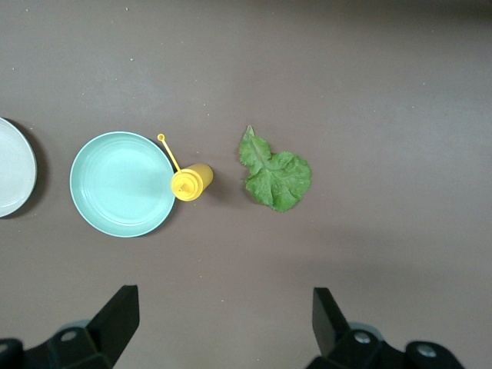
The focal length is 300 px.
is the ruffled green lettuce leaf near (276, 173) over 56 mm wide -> Yep.
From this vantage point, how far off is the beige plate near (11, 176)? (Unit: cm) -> 56.2 cm.
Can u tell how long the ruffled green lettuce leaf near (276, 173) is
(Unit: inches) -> 5.7 in.
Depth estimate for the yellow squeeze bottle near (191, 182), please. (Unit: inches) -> 16.6 in.
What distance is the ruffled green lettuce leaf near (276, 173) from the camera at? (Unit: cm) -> 55.9 cm.
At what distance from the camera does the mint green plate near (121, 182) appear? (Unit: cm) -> 56.7 cm.
